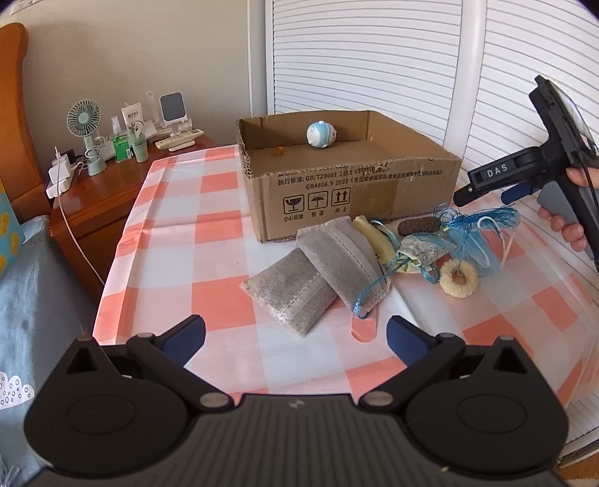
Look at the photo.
farther object (pixel <380, 17> | pixel <432, 390>)	Pixel <380, 17>.
depth to pixel <166, 373>	7.0 cm.
pixel <87, 350> depth estimate	6.9 cm.
pixel <339, 23> depth value	57.5 cm.
sensor-to-pixel <174, 371> distance	7.2 cm.
pixel <161, 314> distance from lens	22.2 cm.
